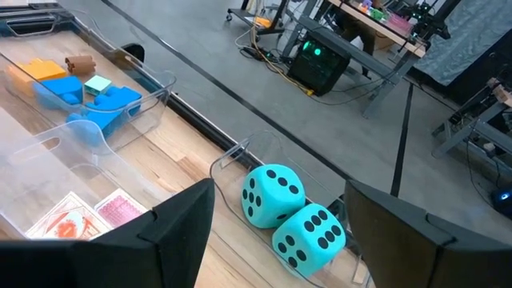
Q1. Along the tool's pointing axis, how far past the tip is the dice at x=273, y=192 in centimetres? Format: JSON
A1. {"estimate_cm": 25.0}

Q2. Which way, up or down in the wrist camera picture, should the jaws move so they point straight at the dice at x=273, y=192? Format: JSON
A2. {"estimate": "down"}

